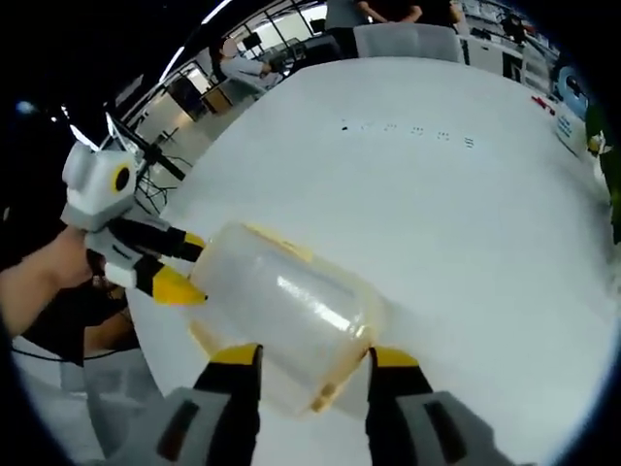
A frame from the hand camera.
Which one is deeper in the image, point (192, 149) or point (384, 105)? point (192, 149)
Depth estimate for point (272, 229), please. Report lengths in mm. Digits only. 269
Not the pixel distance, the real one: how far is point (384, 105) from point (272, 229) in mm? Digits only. 323
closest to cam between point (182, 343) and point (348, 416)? point (348, 416)
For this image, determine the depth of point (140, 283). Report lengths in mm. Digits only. 120
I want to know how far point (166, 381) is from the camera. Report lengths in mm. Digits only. 234
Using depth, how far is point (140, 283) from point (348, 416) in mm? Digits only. 215
